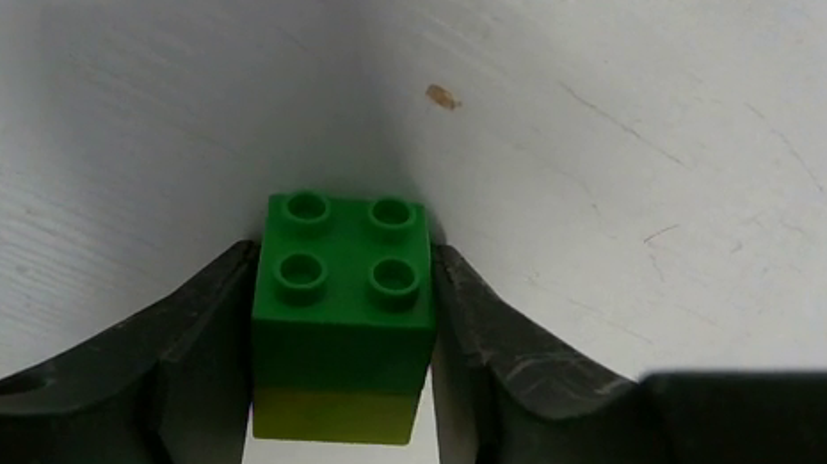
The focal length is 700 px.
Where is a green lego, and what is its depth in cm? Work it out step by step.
Location: (344, 308)
Endpoints: (340, 392), (349, 200)
Span in the image = √((349 − 340)² + (392 − 200)²) = 192 px
Actual span ≈ 3.7 cm
Distance = focal length × actual span / span in the image = 700 × 3.7 / 192 = 13.5 cm
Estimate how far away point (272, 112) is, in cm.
12.6
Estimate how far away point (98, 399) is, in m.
0.07
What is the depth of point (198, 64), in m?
0.12
